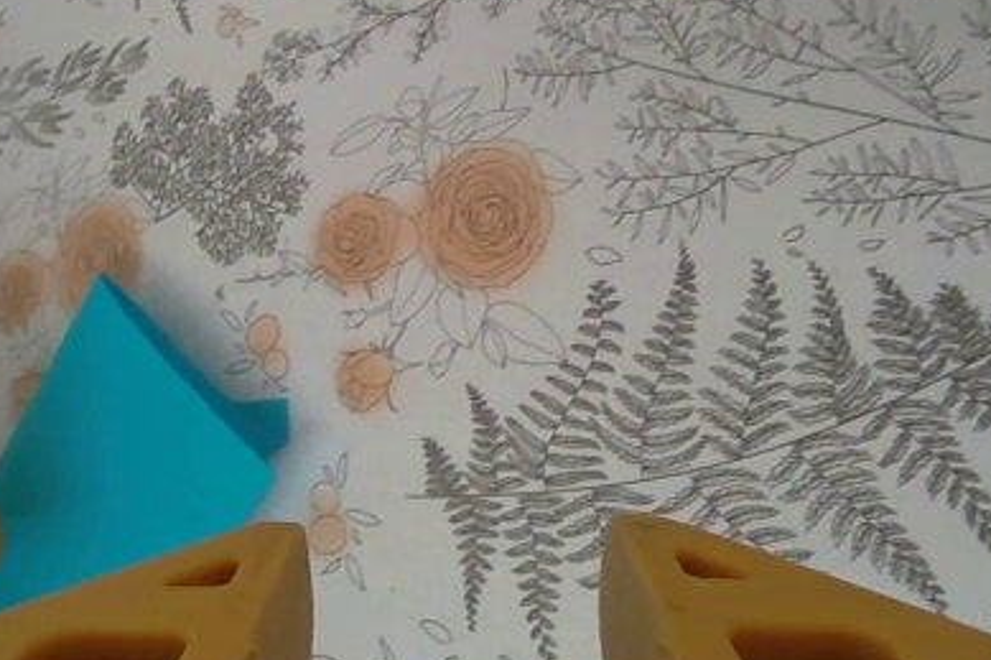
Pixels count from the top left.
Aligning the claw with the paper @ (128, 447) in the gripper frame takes 10 cm left and 13 cm down.
